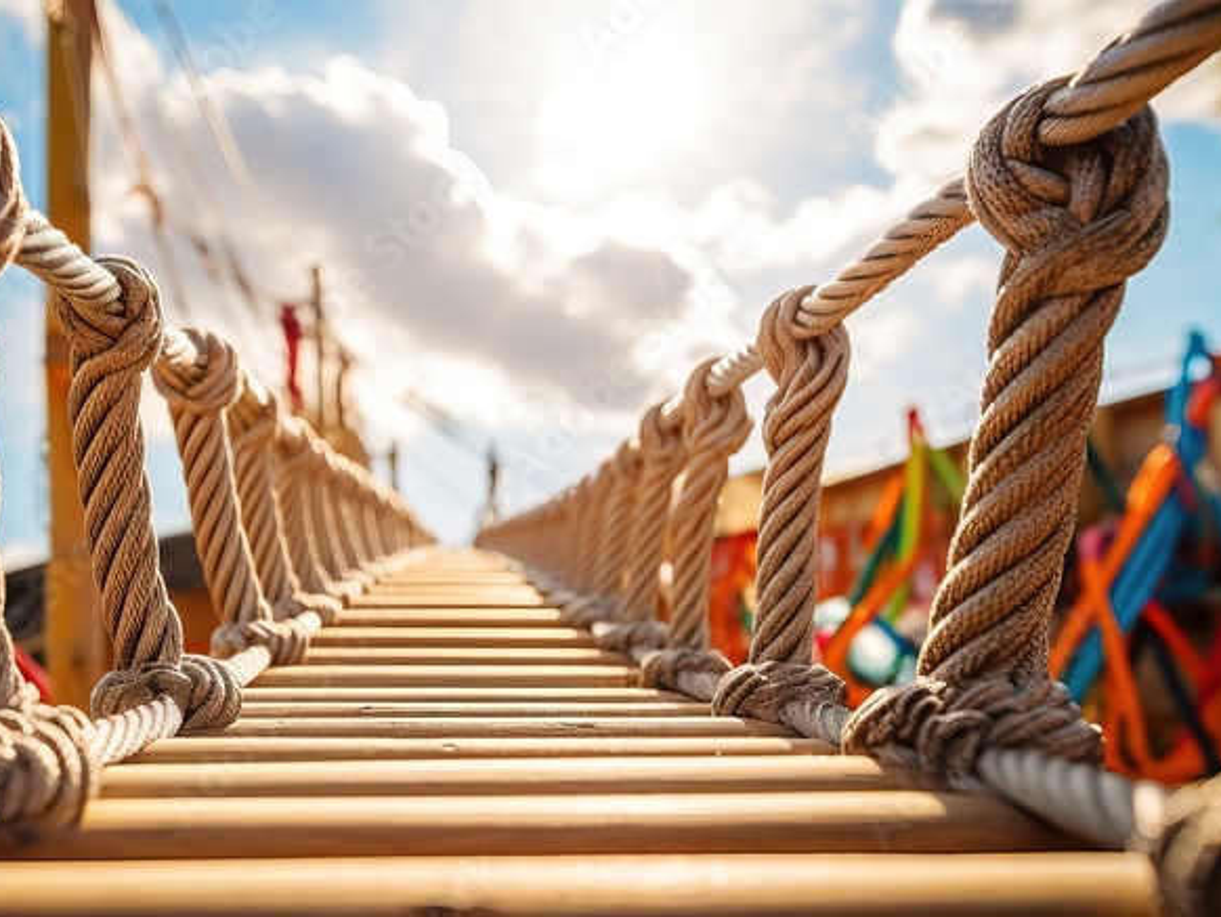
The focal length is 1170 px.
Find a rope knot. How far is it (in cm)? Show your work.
Pixel: (970, 724)
Endpoints: (848, 724), (1094, 727)
Apparent size = sqrt((1094 - 848)^2 + (727 - 724)^2) = 246 px
Real size ≈ 17.1 cm
Depth = focal length * real size / apparent size = 1170 * 17.1 / 246 = 81.3 cm
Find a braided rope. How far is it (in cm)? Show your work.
Pixel: (1026, 439)
Endpoints: (957, 779), (1064, 80)
Apparent size = sqrt((1064 - 957)^2 + (779 - 80)^2) = 707 px
Real size ≈ 48.7 cm
Depth = focal length * real size / apparent size = 1170 * 48.7 / 707 = 80.6 cm
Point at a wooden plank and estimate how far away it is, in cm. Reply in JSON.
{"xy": [529, 823], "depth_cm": 72.2}
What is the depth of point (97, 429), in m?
1.06
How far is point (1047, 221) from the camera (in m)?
0.78
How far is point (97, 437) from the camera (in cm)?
106.0
